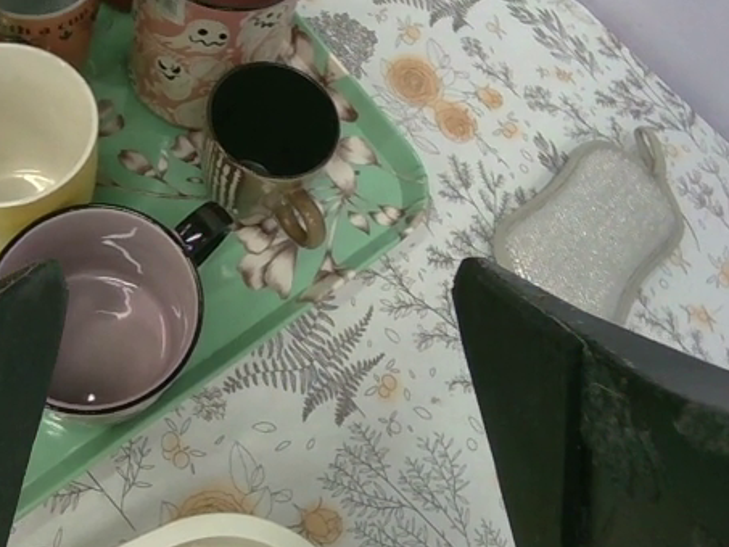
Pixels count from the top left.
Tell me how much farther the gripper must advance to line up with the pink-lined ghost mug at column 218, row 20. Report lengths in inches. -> 7.6 in.
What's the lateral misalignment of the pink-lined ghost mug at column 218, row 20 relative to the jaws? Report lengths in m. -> 0.021 m to the left.
